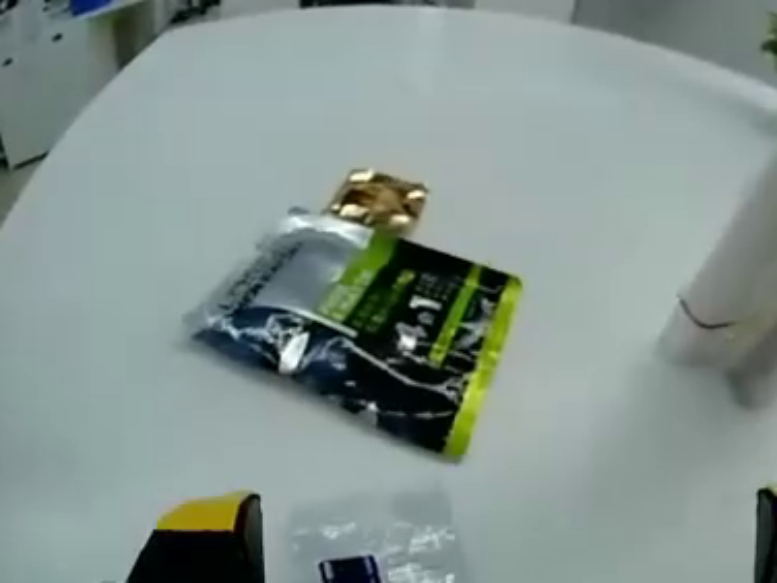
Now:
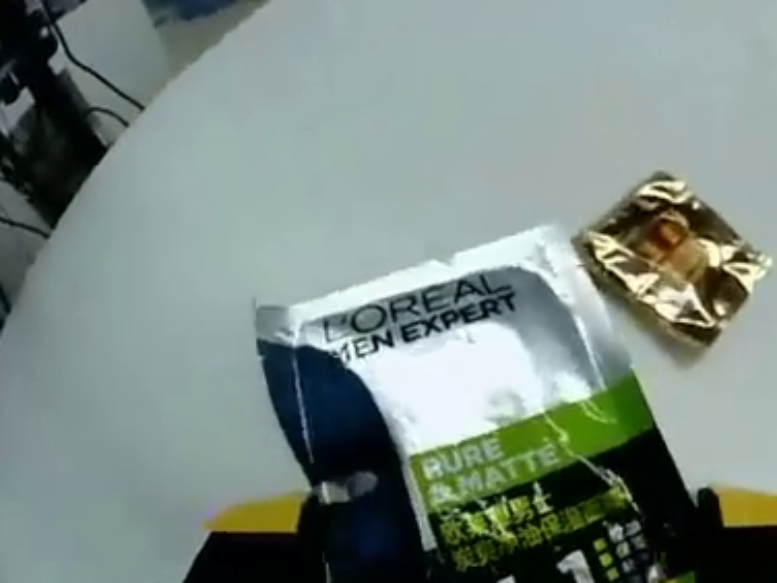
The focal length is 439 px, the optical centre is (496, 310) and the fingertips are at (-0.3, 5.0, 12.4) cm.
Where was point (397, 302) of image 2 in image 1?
[248, 274]
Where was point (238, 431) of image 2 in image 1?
[198, 386]
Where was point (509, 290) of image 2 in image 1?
[299, 240]
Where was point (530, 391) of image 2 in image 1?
[334, 271]
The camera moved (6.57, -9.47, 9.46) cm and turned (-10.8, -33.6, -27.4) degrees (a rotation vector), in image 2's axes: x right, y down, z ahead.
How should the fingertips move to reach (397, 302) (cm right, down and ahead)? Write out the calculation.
Match in image 1: (248, 274)
Lens distortion: too large to triangulate
Depth ≈ 14.9 cm
Right of the camera = (x - centre x) × depth / focal length = (397 - 496) × 14.9 / 439 = -3.4 cm
Down from the camera = (y - centre y) × depth / focal length = (302 - 310) × 14.9 / 439 = -0.3 cm
From the fingertips = (right, down, depth) - fingertips = (-3.4, -0.3, 14.9) - (-0.3, 5.0, 12.4) = (-3.1, -5.3, 2.5) cm
Is that point where the fingertips would close? no
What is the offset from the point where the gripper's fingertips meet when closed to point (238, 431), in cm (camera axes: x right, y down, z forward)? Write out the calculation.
Match in image 1: (198, 386)
Lens distortion: too large to triangulate
Depth ≈ 13.0 cm
Right of the camera ≈ -9.0 cm
Down from the camera ≈ 4.2 cm
From the fingertips = (right, down, depth) - fingertips = (-9.0, 4.2, 13.0) - (-0.3, 5.0, 12.4) = (-8.7, -0.8, 0.6) cm
Is that point where the fingertips would close? no
